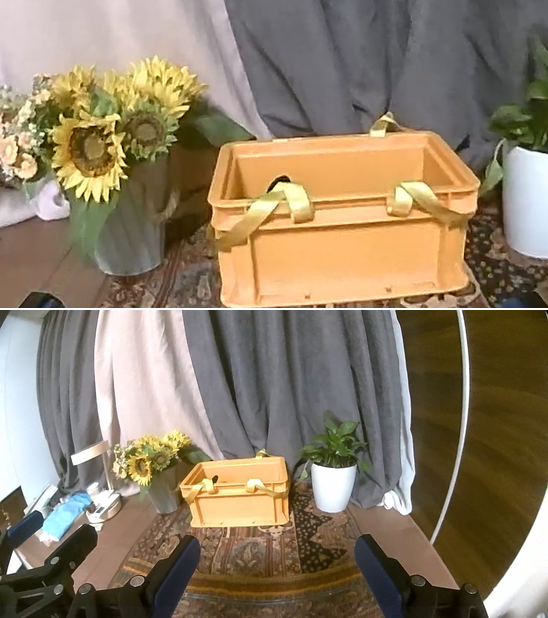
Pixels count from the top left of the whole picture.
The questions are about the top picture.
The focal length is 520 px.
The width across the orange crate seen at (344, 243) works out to 0.288 meters.
